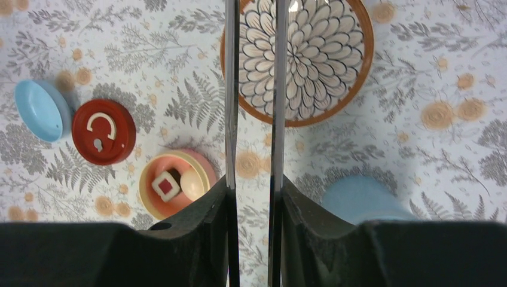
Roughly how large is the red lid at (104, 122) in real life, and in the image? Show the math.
Real size ≈ 11.2 cm
Endpoints: (102, 164), (106, 100)
Size in the image = √((106 - 102)² + (164 - 100)²) = 64 px
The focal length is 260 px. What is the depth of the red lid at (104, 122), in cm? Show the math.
Distance from the camera = focal length · real size / size in the image = 260 · 11.2 / 64 = 45.5 cm
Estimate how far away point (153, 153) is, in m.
0.45
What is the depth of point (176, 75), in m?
0.42
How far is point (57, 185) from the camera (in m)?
0.50
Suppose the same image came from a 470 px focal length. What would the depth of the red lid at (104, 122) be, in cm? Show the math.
Distance from the camera = focal length · real size / size in the image = 470 · 11.2 / 64 = 82.2 cm
